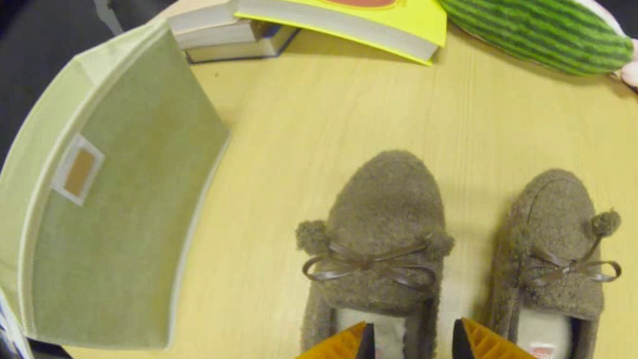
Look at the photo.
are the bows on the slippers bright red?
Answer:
No, the bows are brown.
Compute the norm of the vector from the watermelon plush at [533, 20] to the table at [457, 123]. I need it in metres.
Answer:
0.195
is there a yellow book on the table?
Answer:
Yes, there's a yellow book at the top edge of the view.
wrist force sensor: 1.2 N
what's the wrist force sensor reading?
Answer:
The wrist force sensor reads 1.2 N.
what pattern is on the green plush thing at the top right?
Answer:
dark and light green stripes
Checking: how far is the watermelon plush at [533, 20] from my camera right now? I need it in metres.
Answer:
0.262
